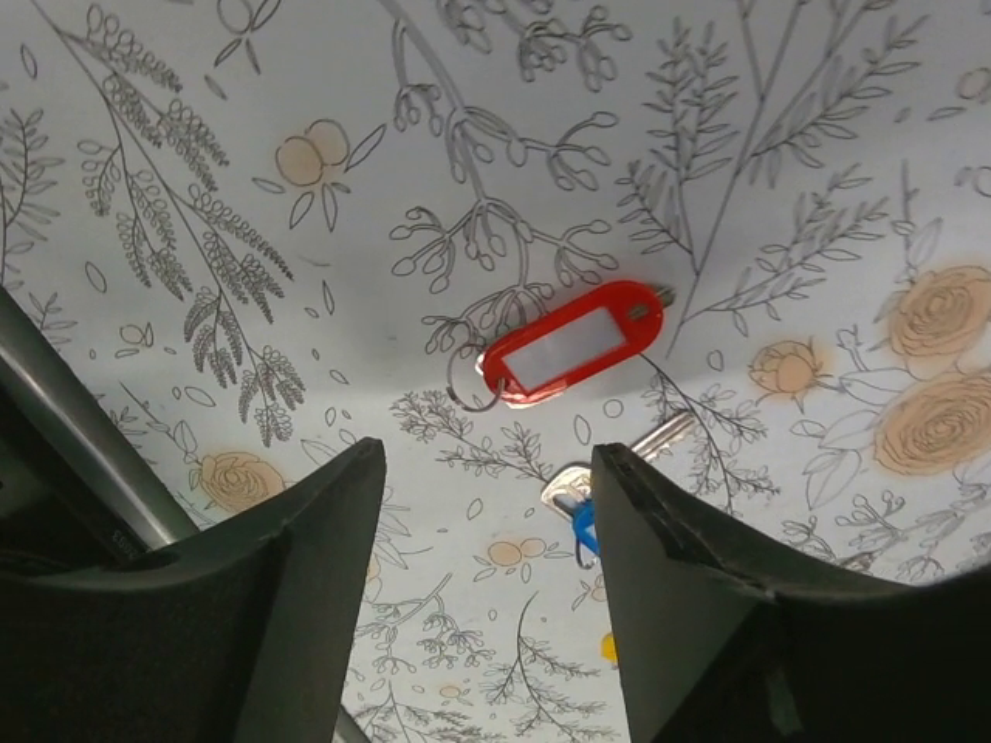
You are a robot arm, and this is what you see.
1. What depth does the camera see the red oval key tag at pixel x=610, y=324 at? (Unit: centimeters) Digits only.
15.2
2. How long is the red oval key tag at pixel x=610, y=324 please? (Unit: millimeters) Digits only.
49
